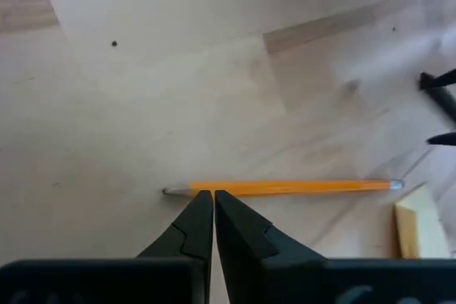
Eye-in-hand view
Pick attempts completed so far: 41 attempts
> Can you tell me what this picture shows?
An orange pencil lies on a pale wooden surface just beyond the black fingers of a gripper, with a light-coloured block and some dark pieces at the right edge.
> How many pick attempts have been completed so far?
So far, 41 attempts have been completed.
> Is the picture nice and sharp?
No, it looks rather soft and slightly blurry.
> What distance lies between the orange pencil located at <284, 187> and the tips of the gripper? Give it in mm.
Approximately 54 mm.
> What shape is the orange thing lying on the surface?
It is long, thin and straight.
